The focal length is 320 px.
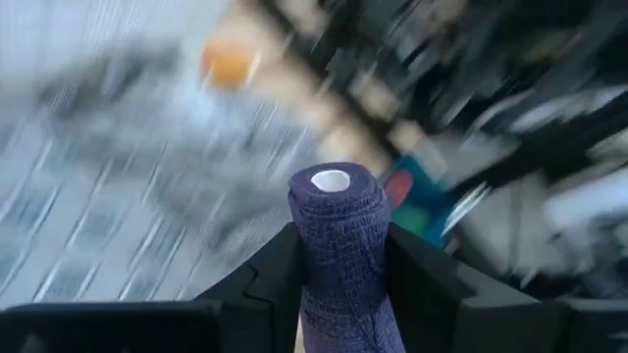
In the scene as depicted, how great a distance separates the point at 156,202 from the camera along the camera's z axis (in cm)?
32.1

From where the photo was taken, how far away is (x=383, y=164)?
630 mm

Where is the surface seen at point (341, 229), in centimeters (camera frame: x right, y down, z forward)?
(0.7, 1.4, 8.8)

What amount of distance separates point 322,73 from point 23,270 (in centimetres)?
53.0

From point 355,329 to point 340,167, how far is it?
0.052 metres

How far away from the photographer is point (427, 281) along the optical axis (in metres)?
0.069

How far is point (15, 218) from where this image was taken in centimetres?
24.8

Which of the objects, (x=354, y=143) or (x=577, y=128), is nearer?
(x=577, y=128)

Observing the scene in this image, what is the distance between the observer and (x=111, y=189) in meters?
0.301

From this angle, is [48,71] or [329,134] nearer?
[48,71]

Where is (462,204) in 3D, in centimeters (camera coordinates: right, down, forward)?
(26.4, 4.5, 57.0)

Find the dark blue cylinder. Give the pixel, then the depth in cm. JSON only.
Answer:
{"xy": [341, 249], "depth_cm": 9.0}

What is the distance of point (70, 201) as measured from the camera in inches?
10.84

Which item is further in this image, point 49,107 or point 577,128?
point 577,128

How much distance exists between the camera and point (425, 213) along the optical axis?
557 mm

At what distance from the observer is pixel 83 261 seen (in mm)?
260

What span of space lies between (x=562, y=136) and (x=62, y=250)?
0.612 m

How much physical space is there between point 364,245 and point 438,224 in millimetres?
493
